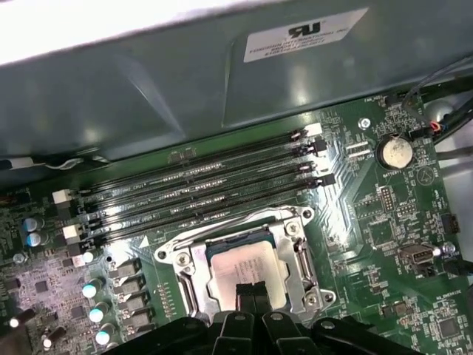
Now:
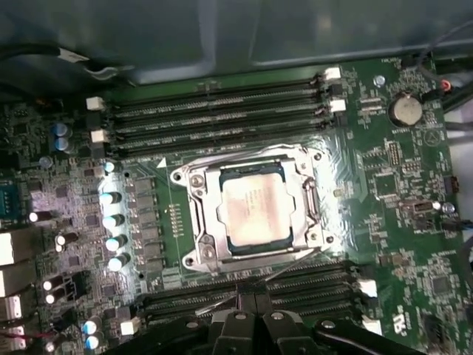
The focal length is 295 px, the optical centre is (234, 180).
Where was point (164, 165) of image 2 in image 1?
[146, 244]
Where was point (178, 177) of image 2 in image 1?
[163, 255]
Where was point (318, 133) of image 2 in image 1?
[305, 189]
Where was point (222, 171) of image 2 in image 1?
[207, 244]
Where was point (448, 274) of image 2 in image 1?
[455, 316]
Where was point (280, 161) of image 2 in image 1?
[268, 226]
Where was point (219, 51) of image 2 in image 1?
[187, 127]
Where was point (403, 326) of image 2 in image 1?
out of view
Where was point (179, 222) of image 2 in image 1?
[170, 301]
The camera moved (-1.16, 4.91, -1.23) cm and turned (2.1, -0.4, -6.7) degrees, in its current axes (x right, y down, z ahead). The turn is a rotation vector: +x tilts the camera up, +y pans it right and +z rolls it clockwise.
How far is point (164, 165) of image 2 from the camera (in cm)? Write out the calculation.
Match in image 1: (146, 244)
Lens distortion: small
Without the rotation = (146, 244) rotated by (-2.1, 0.4, 6.7) degrees = (140, 245)
Shift in y = 245 - 165 = 80 px
Pixels from centre = 245 - 180 = 65 px
Depth = (focal length * move down - pixels from centre * move ahead) / shift = (295 * 4.91 - 65 * (-1.23)) / 80 = (1448.45 - (-79.95)) / 80 = 1528.4 / 80 = 19.1 cm
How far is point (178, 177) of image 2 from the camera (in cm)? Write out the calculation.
Match in image 1: (163, 255)
Lens distortion: small
Without the rotation = (163, 255) rotated by (-2.1, 0.4, 6.7) degrees = (156, 258)
Shift in y = 258 - 177 = 81 px
Pixels from centre = 258 - 180 = 78 px
Depth = (focal length * move down - pixels from centre * move ahead) / shift = (295 * 4.91 - 78 * (-1.23)) / 81 = (1448.45 - (-95.94)) / 81 = 1544.39 / 81 = 19.1 cm
